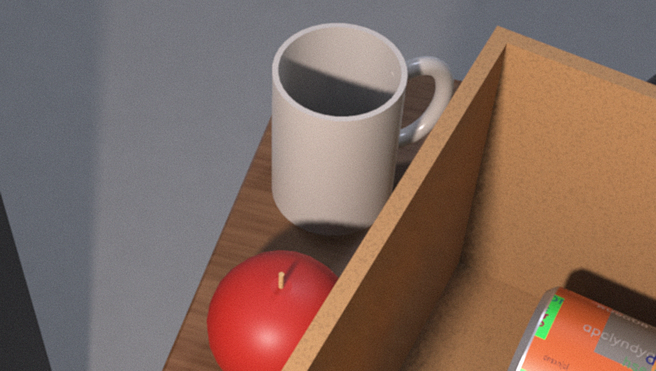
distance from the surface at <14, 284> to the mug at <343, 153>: 57 cm.
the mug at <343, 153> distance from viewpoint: 60 cm.
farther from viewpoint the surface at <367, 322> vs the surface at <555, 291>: The surface at <555, 291>.
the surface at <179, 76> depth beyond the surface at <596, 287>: 128 cm.
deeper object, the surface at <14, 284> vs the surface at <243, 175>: The surface at <243, 175>.
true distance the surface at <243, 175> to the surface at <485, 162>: 121 cm.
